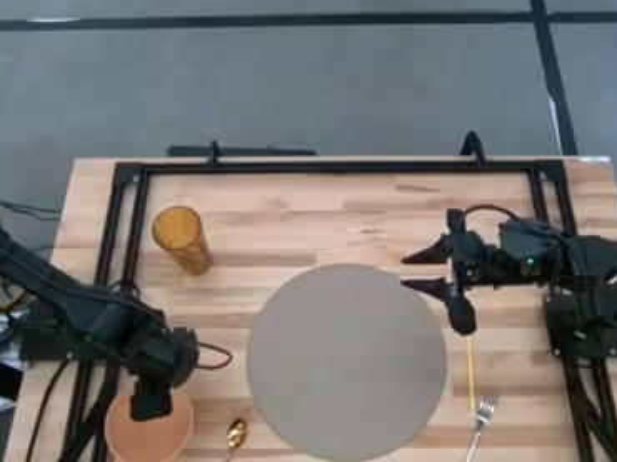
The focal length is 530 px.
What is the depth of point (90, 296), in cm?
70.4
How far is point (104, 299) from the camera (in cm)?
70.7
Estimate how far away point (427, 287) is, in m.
0.799
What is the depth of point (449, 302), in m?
0.758
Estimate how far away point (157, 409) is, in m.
0.810
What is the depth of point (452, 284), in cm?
79.2
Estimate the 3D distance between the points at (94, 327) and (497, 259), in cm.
56.3
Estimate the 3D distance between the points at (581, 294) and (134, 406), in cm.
75.5
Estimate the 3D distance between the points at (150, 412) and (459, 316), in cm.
48.4
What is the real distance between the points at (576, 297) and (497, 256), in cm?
25.4
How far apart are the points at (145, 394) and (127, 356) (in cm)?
12.4
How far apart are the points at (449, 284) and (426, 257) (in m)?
0.064
